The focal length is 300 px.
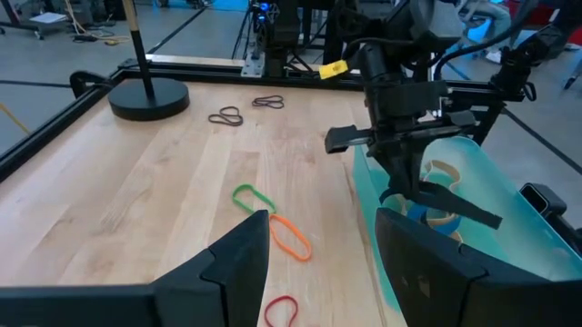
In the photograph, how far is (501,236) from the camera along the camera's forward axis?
366 mm

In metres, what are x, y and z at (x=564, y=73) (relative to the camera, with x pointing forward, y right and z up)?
(3.366, 3.124, 1.079)

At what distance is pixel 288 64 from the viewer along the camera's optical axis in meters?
0.711

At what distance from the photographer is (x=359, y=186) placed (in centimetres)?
42.0

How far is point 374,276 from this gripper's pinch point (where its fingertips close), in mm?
248

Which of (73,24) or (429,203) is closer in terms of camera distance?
(429,203)

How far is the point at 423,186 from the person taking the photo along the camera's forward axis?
0.325 meters

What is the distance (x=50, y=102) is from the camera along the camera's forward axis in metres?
2.166

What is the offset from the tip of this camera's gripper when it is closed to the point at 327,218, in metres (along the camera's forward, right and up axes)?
(0.274, 0.035, -0.048)

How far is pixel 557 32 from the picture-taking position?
2.023 feet

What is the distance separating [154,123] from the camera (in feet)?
1.767

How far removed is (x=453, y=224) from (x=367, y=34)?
0.832 ft

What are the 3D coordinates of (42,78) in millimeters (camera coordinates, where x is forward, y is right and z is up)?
(2467, -2125, 746)

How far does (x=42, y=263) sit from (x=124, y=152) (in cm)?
20.3

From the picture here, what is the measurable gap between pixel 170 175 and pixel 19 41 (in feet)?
13.345

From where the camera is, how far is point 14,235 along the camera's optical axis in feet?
1.084

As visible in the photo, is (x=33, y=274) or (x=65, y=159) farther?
(x=65, y=159)

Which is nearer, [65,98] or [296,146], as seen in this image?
[296,146]

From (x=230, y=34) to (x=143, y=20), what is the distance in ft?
4.684

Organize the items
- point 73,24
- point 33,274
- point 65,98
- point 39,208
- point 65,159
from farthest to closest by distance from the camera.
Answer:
point 73,24 > point 65,98 > point 65,159 > point 39,208 > point 33,274

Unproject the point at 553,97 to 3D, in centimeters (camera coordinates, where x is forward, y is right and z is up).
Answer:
(277.4, 247.4, 65.7)

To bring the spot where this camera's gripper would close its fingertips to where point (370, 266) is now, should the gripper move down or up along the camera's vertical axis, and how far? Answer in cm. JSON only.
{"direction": "down", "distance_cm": 9.4}

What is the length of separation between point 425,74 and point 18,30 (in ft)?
15.545

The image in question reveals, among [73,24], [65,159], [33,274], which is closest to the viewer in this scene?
[33,274]

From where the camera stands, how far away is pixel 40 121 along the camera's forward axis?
195.6cm

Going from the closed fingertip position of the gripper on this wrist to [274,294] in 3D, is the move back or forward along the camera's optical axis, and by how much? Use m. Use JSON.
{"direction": "forward", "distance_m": 0.188}

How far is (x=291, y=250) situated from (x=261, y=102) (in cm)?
38.3
